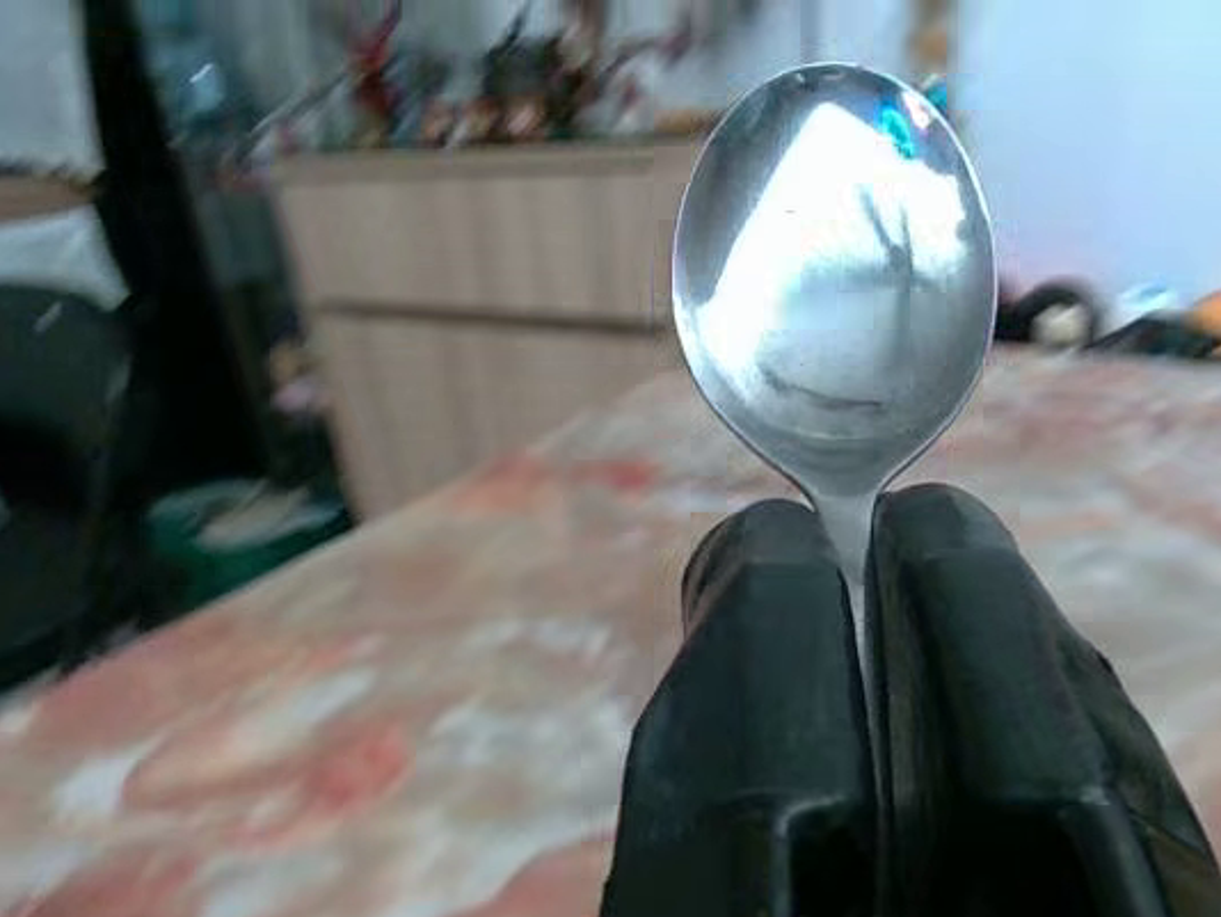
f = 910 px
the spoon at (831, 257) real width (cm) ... 4.1
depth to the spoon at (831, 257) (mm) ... 111
